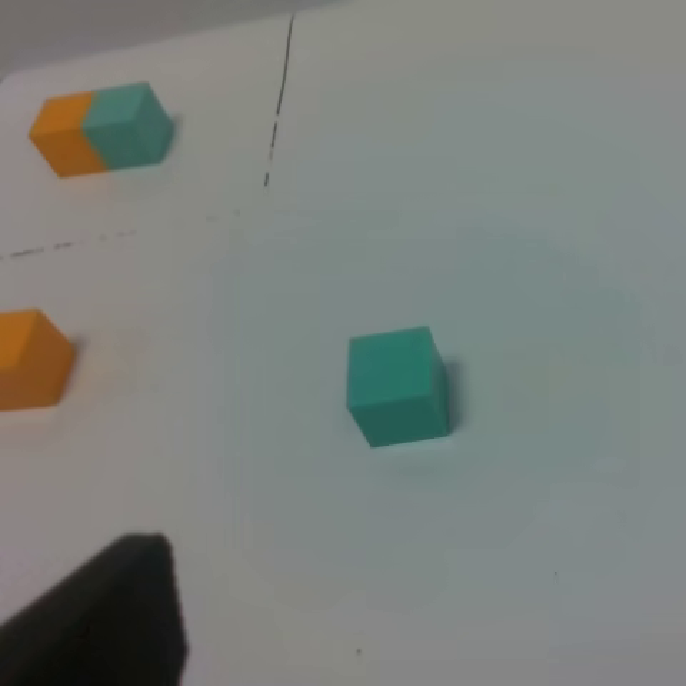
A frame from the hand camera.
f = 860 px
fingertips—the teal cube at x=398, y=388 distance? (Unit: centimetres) 28.2 cm
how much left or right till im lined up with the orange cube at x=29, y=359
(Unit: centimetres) 23.3 cm left
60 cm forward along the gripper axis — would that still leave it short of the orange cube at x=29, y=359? no
